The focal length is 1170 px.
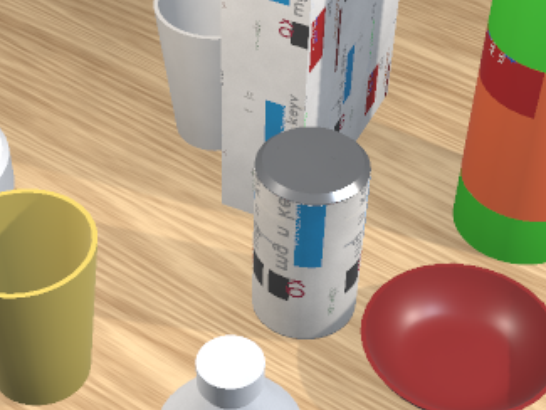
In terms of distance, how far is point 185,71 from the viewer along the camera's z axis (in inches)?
31.61

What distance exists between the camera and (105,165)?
840mm

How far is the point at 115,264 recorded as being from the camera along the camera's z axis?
30.28 inches

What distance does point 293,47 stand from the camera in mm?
700

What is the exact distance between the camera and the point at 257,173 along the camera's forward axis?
2.163 ft

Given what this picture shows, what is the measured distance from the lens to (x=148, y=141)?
860mm

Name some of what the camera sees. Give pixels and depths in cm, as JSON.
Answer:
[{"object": "can", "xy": [308, 231], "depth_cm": 65.7}, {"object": "box", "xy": [306, 4], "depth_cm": 67.6}, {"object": "bowl", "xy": [462, 341], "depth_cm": 72.3}, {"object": "cup", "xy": [17, 259], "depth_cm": 68.6}]

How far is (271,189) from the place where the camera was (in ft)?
2.133
